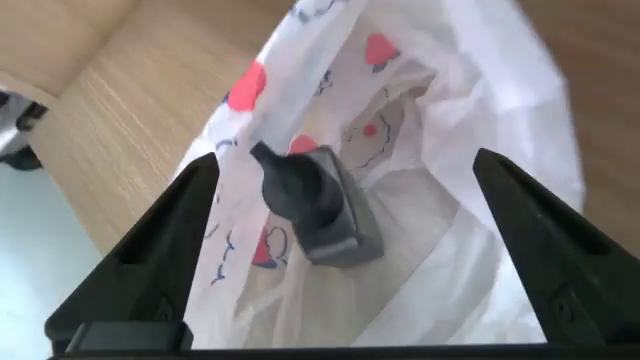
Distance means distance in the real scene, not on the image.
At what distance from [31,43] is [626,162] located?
0.589 m

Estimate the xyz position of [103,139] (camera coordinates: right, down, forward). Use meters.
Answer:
(-0.222, -0.039, 0.338)

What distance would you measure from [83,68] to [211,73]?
0.196 meters

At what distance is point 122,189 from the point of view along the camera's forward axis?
305 mm

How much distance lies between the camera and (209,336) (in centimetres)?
22.3

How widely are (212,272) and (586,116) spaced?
0.866 feet

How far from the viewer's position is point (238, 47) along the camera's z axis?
0.325 m

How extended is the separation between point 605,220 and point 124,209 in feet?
1.169

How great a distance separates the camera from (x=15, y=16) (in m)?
0.377

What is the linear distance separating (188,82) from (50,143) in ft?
0.597

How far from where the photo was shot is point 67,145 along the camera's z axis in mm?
352

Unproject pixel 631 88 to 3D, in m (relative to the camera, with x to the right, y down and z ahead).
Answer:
(0.196, -0.055, 0.203)

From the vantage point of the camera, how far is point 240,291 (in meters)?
0.238

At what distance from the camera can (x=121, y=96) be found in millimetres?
354

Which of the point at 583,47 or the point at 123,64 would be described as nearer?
the point at 583,47

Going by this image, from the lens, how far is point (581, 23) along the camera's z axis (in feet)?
0.737

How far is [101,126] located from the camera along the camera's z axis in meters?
0.347

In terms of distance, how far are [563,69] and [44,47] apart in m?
0.547

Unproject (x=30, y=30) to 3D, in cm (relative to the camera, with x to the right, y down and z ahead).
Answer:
(-34.4, -17.5, 39.1)

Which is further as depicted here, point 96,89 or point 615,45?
point 96,89

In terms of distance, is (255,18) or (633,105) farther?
(255,18)
